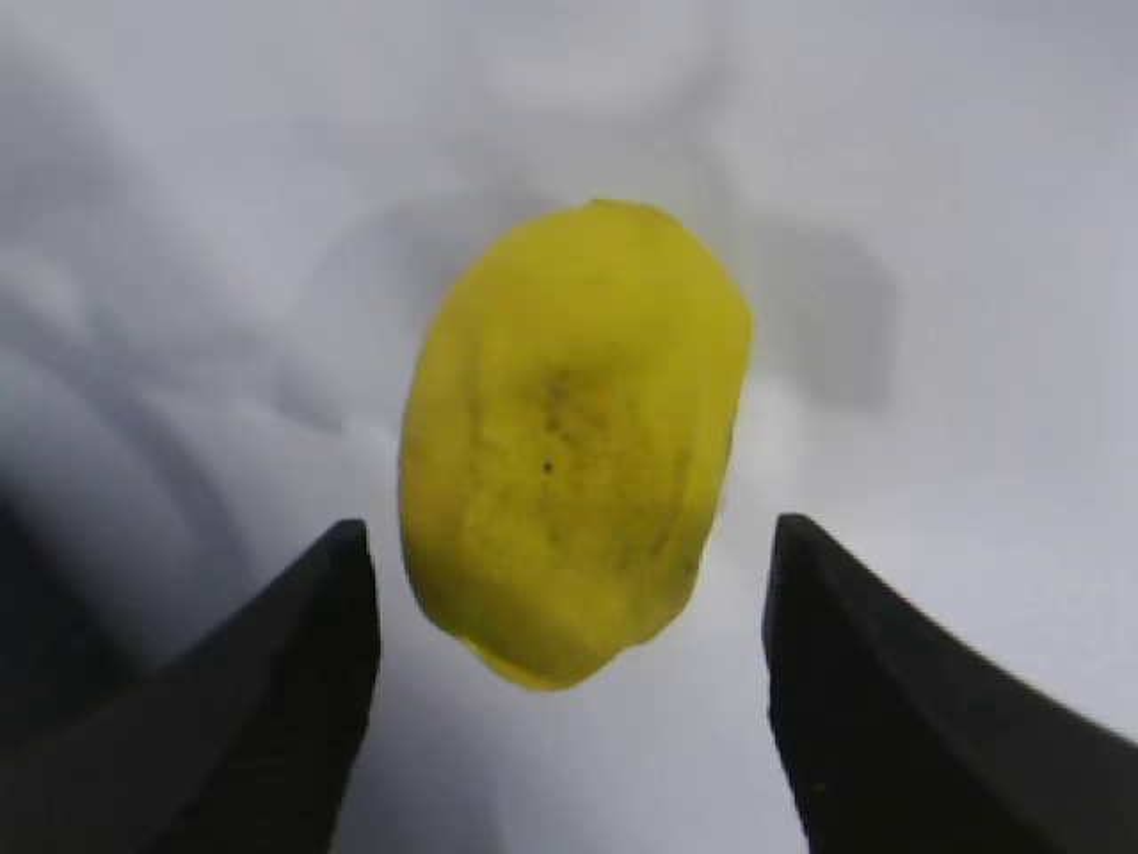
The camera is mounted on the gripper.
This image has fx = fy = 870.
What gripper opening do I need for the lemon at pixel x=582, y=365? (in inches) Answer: Somewhere near 1.6 in.
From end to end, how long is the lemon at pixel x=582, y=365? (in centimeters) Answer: About 6.4 cm.
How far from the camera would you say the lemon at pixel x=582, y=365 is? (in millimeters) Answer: The camera is 99 mm from the lemon at pixel x=582, y=365.
